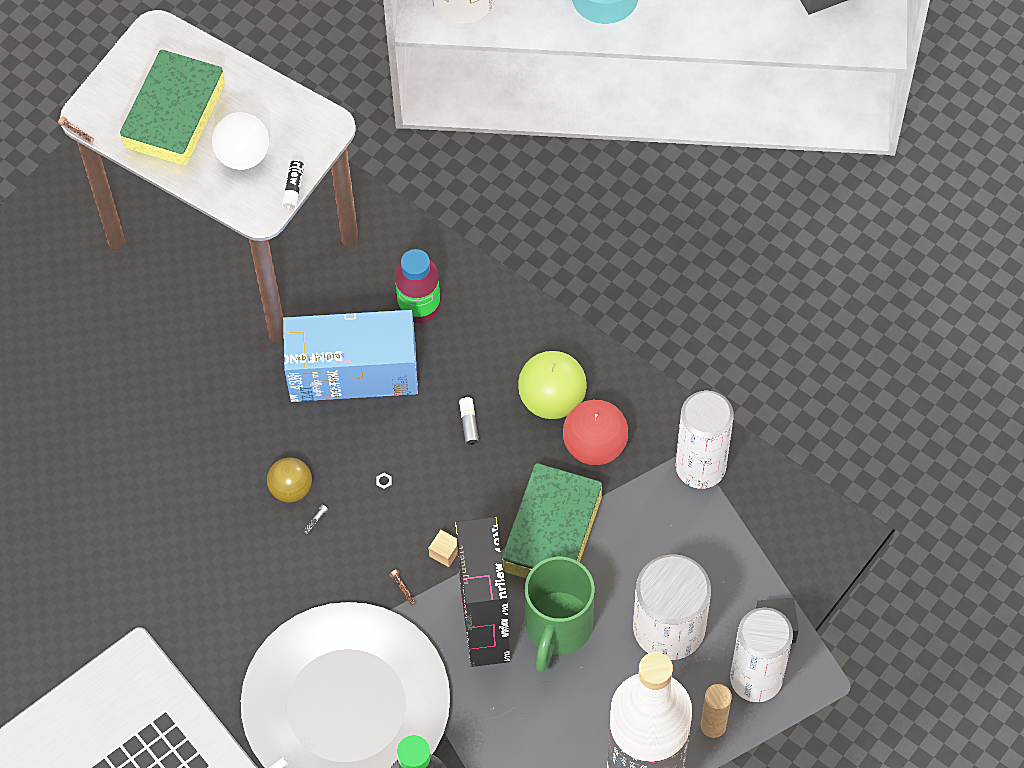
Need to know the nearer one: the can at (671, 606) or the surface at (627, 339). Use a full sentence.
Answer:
Looking at the can at (671, 606) and the surface at (627, 339), the camera sits closer to the can at (671, 606).
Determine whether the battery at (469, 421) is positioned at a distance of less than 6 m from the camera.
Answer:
Yep
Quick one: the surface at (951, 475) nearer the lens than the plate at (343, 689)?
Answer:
Nope
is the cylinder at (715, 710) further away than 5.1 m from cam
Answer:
Nope
